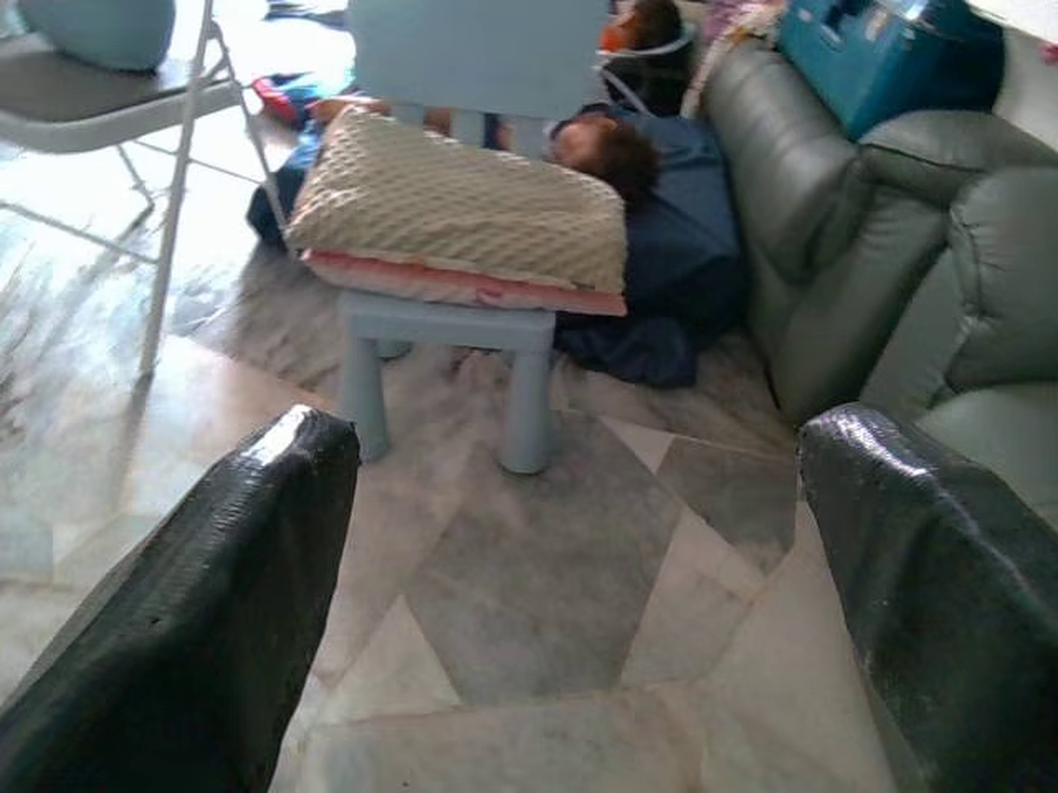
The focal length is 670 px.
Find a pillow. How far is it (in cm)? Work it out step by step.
Position in the image: (116, 33)
Opposite edges: (43, 35), (171, 35)
Apparent size = 171 − 43 = 128 px
Physical size ≈ 19.7 cm
Depth = focal length × physical size / apparent size = 670 × 19.7 / 128 = 103.1 cm
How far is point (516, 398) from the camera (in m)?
0.963
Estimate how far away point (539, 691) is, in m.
0.814
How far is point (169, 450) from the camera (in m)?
0.993
